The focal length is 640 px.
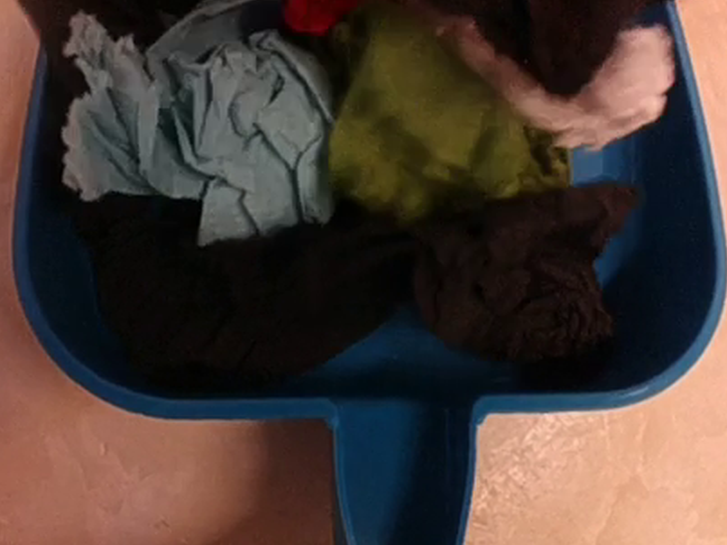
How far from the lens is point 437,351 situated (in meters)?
0.103

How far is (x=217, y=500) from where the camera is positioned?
10.5 centimetres

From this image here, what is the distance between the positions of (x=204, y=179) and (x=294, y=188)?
0.013 metres

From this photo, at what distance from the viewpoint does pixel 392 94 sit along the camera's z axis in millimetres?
83

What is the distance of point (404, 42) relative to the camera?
3.22 inches

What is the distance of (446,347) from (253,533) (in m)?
0.047

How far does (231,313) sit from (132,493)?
0.040 meters

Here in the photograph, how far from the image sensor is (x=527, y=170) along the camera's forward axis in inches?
3.51

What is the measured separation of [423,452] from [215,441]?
0.130 feet

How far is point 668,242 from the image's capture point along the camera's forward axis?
10.5cm

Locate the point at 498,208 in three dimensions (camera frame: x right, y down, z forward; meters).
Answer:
(0.020, -0.009, 0.091)

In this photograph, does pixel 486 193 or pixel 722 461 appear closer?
pixel 486 193

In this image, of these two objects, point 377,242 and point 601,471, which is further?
point 601,471

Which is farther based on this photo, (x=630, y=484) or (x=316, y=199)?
(x=630, y=484)

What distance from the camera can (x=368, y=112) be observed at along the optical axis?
0.086 meters

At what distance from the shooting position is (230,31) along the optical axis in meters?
0.088

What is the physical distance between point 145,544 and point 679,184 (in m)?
0.115

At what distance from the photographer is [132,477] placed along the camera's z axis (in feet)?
0.339

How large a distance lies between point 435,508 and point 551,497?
4.0 centimetres

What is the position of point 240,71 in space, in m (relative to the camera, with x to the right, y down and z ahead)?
(-0.018, -0.029, 0.087)

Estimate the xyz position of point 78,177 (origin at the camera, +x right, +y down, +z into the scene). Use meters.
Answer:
(-0.044, -0.015, 0.091)
